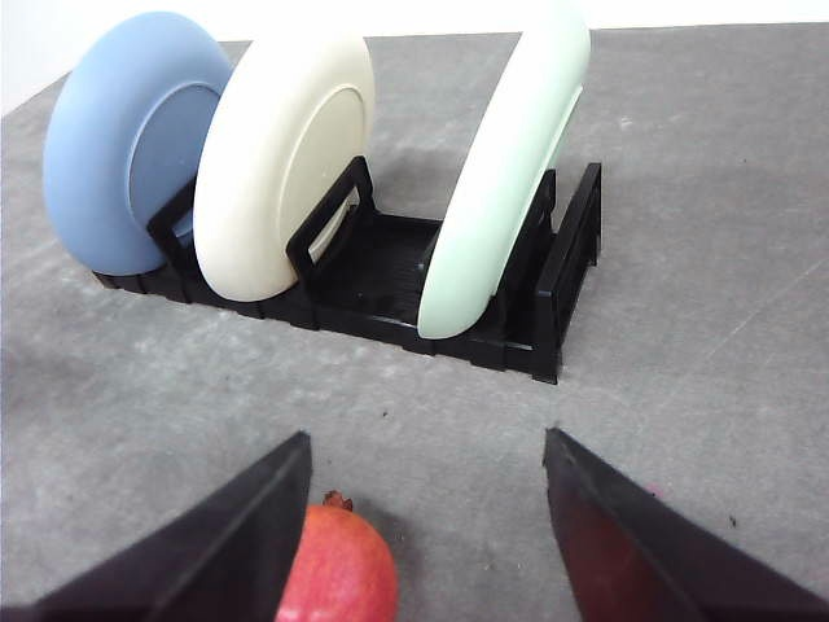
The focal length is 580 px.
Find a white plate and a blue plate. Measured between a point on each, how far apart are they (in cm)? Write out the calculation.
White plate: pixel (292, 119), depth ≈ 31.8 cm
Blue plate: pixel (136, 104), depth ≈ 37.5 cm
Gap in the image plane ≈ 11.5 cm
Depth gap = 37.5 − 31.8 = 5.7 cm
Distance = √(gap in the image plane² + depth gap²) = √(11.5² + 5.7²) = 12.8 cm
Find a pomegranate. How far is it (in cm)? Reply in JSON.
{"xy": [341, 579], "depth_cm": 23.6}
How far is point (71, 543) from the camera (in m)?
0.345
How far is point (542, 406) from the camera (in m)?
0.347
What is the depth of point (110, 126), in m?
0.364
